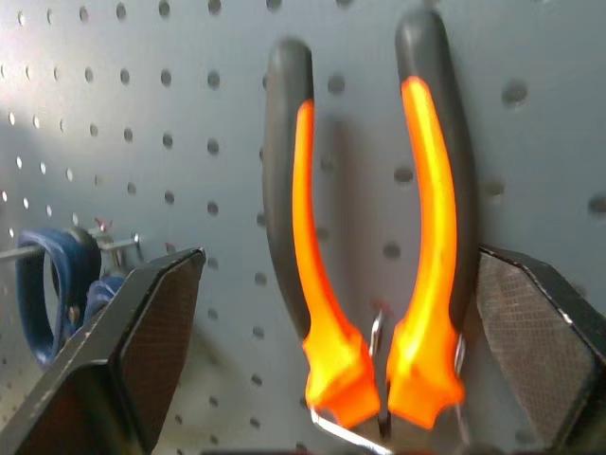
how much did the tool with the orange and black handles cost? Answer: can't tell from the photo
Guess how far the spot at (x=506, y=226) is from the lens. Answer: 10.6 centimeters
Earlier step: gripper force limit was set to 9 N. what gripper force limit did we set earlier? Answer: 9 N
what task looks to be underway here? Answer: picking or hanging a tool on a pegboard
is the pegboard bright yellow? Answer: No, the pegboard is grey.
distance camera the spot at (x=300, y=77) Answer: 9.5 centimeters
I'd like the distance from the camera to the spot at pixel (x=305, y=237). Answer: 9.7 centimeters
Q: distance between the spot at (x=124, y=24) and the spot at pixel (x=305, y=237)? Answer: 12.4 centimeters
